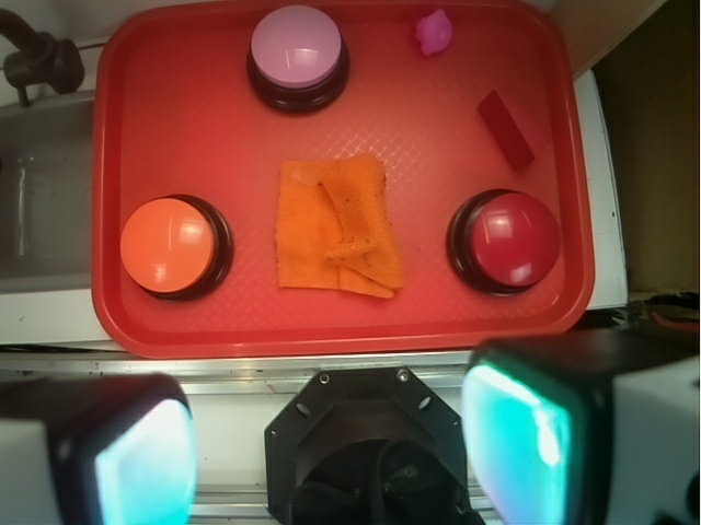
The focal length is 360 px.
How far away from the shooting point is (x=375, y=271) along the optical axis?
0.895 feet

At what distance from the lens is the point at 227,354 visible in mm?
280

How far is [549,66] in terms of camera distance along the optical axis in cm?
30.5

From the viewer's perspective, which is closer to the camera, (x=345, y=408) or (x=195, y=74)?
(x=345, y=408)

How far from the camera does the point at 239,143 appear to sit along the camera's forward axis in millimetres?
300

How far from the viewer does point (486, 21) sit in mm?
311

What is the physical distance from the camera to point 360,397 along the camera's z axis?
27.0 cm

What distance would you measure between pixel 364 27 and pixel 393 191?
15.1 centimetres

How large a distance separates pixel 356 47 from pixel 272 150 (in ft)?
0.390

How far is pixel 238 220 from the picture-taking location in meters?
0.296

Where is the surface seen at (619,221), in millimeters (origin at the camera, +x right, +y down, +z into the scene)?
(262, -42, 312)

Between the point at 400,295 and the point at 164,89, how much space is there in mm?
267

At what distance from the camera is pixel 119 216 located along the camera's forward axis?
0.964 feet

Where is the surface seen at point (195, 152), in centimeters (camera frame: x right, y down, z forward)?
(-11.5, -9.7, 29.9)

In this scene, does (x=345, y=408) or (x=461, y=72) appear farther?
(x=461, y=72)

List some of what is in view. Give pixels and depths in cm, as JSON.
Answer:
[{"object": "rag", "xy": [335, 224], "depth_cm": 29.1}, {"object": "red button", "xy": [505, 238], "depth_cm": 26.9}, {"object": "orange button", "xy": [169, 246], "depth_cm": 26.1}]

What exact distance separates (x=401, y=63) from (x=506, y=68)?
0.316 feet
